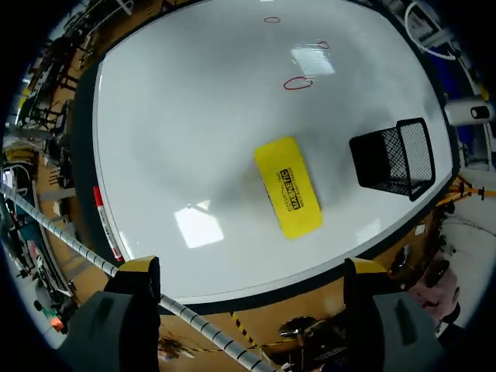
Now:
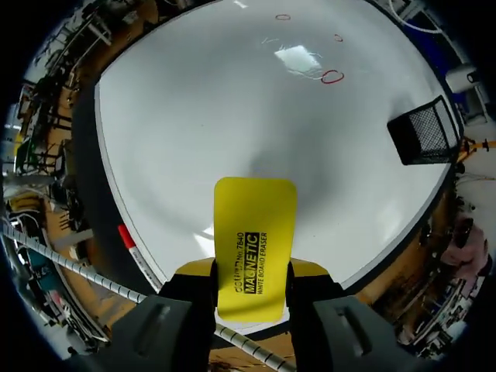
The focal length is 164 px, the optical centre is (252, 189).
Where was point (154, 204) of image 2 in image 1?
[121, 174]
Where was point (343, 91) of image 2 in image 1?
[305, 100]
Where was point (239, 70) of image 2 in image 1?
[208, 70]
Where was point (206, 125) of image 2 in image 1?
[168, 117]
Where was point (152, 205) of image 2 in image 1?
[119, 175]
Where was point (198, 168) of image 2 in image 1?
[155, 151]
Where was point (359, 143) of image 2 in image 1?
[305, 153]
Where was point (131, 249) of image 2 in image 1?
[99, 207]
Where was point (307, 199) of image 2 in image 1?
[235, 195]
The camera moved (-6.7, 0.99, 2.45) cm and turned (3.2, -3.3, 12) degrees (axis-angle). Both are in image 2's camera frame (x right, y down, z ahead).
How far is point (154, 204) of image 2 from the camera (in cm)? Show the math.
Same point in image 1: (121, 174)
Lens distortion: too large to triangulate
Depth ≈ 18.0 cm
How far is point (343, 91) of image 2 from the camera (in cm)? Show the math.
Same point in image 1: (305, 100)
Lens distortion: too large to triangulate
Depth ≈ 16.6 cm
